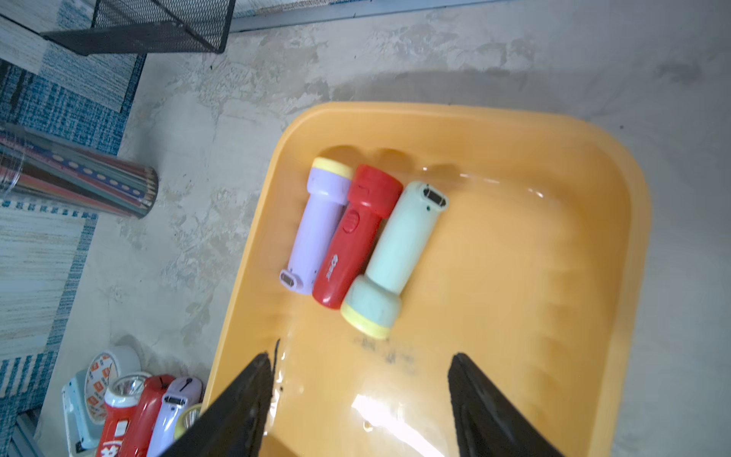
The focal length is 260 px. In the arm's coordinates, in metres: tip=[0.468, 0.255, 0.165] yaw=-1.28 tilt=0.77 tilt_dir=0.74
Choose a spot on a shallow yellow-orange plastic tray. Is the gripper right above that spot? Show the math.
Shallow yellow-orange plastic tray: pixel (521, 292)
Where the gripper would land: (426, 323)
Gap right in the image ≈ 0.076 m
Gap up in the image ≈ 0.026 m
Image right, in the arm's axes = (cos(yaw), sin(yaw)) = (cos(-1.28), sin(-1.28)) = (0.287, -0.958)
Image up, in the arm's axes = (-sin(yaw), cos(yaw)) = (0.958, 0.287)
Move = gap right × image right + gap up × image up = 0.076 × (0.287, -0.958) + 0.026 × (0.958, 0.287) = (0.047, -0.065) m
New position = tip + move = (0.468, 0.255) + (0.047, -0.065) = (0.515, 0.190) m
Length of the move = √(0.047² + (-0.065)²) = 0.080 m
Lined up (within 0.02 m)? 0.080 ≥ 0.02, so no
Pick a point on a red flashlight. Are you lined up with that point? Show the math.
Red flashlight: pixel (374, 192)
Where the gripper would land: (426, 323)
Gap right in the image ≈ -0.030 m
Gap up in the image ≈ 0.102 m
Image right, in the arm's axes = (cos(yaw), sin(yaw)) = (cos(-1.28), sin(-1.28)) = (0.287, -0.958)
Image up, in the arm's axes = (-sin(yaw), cos(yaw)) = (0.958, 0.287)
Move = gap right × image right + gap up × image up = -0.030 × (0.287, -0.958) + 0.102 × (0.958, 0.287) = (0.089, 0.058) m
New position = tip + move = (0.468, 0.255) + (0.089, 0.058) = (0.557, 0.313) m
Length of the move = √(0.089² + 0.058²) = 0.106 m
Lined up (within 0.02 m)? 0.106 ≥ 0.02, so no
